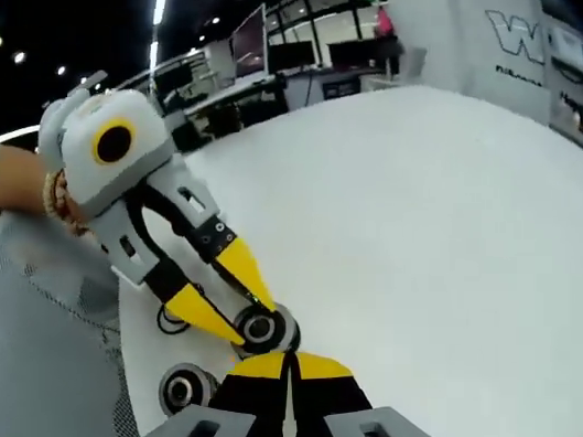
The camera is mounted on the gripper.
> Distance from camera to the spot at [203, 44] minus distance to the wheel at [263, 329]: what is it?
My estimate is 153.0 inches.
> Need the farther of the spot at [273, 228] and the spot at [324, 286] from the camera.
My answer is the spot at [273, 228].
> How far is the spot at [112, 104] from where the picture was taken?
Depth: 3.5 inches.
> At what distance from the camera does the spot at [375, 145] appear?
Roughly 13.2 inches from the viewpoint.
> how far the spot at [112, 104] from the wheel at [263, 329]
approx 6.2 inches
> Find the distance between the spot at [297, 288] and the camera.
Roughly 6.6 inches.
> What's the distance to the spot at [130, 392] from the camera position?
Approximately 4.4 inches.
